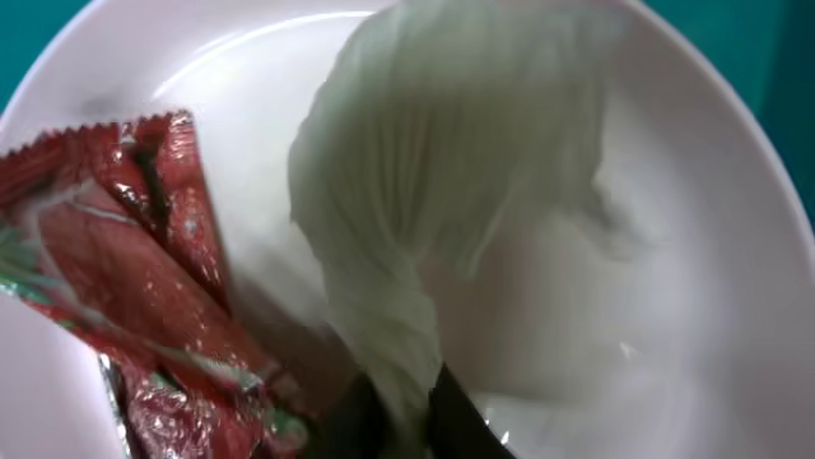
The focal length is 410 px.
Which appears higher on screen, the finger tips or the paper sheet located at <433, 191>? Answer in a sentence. In the image, the paper sheet located at <433, 191> appears higher than the finger tips.
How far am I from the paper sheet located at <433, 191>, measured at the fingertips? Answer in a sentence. From the end effector fingertips to the paper sheet located at <433, 191> it is 43 millimeters.
